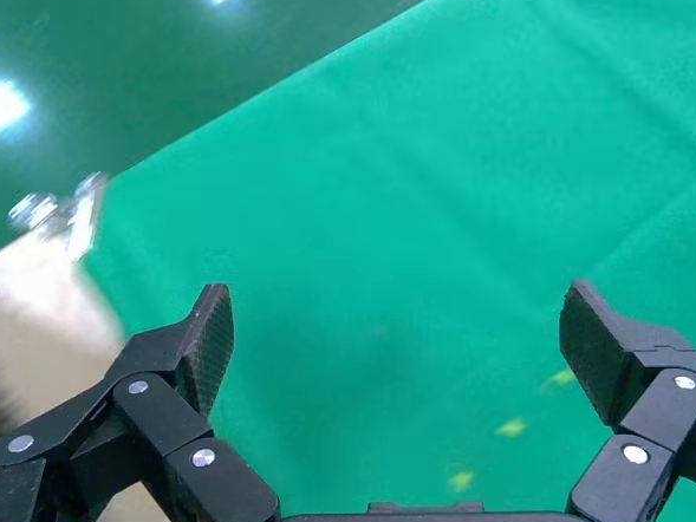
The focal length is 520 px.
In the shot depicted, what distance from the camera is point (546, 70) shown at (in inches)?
21.75

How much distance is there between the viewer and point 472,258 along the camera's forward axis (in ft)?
1.600

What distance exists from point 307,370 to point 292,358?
0.017 metres

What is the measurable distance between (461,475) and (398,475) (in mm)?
54

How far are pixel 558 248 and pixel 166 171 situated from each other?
0.381 m

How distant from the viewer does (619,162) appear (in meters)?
0.525

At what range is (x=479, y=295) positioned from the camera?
0.477 m

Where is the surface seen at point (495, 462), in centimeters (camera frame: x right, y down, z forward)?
(12.7, 17.4, 43.4)

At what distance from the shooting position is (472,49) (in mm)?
556

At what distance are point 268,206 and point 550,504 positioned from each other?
360 mm

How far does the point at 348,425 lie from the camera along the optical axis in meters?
0.437

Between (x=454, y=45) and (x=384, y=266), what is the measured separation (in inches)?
10.28

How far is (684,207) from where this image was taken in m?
0.510

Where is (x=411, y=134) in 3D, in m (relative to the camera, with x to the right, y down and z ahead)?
(0.065, -0.128, 0.519)

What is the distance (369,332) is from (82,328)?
9.64 inches

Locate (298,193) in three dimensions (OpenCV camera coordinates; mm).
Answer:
(-47, -64, 491)

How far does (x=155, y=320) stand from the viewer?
1.468ft

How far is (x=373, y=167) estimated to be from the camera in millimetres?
506
